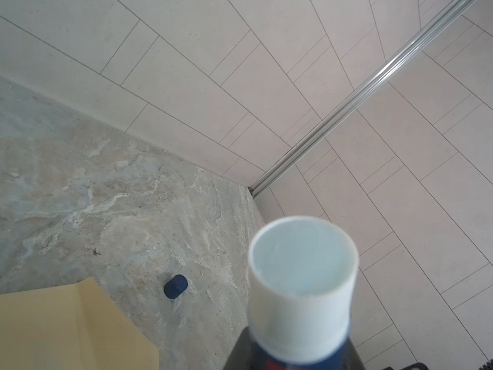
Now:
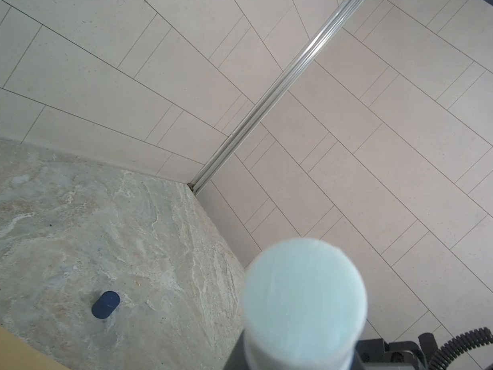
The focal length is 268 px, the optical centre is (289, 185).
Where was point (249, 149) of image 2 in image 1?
[310, 162]
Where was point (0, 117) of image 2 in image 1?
[114, 109]
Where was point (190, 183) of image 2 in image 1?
[251, 187]
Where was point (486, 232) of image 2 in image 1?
out of view
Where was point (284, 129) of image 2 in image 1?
[347, 146]
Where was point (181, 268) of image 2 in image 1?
[238, 267]
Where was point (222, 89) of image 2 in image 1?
[294, 102]
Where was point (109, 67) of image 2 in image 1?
[203, 75]
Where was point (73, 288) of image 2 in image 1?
[152, 265]
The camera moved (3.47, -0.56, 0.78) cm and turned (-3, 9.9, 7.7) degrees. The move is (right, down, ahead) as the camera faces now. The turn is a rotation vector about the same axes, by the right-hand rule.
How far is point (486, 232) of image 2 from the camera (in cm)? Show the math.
In image 1: out of view, so can't triangulate
Estimated depth ≈ 64.3 cm
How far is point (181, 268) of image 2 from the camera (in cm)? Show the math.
In image 1: (238, 267)
Lens distortion: small, but non-square pixels can throw off triangulation
Estimated depth ≈ 56.5 cm
